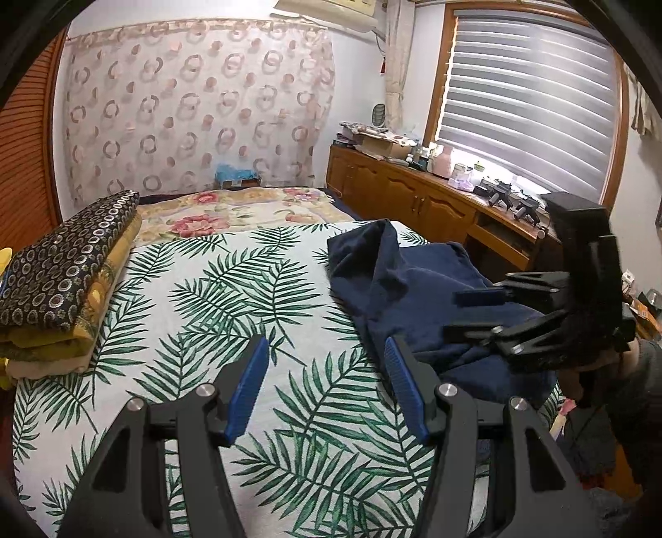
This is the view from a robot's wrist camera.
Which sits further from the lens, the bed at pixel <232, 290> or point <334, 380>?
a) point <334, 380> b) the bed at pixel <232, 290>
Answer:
b
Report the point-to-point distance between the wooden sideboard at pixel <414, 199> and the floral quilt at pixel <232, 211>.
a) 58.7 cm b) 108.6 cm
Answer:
b
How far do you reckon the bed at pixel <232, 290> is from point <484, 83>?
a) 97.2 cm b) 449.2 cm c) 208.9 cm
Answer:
c
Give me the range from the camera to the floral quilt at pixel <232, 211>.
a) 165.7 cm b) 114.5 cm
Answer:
b
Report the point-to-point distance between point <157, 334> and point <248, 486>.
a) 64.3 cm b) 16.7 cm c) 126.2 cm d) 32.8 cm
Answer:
b
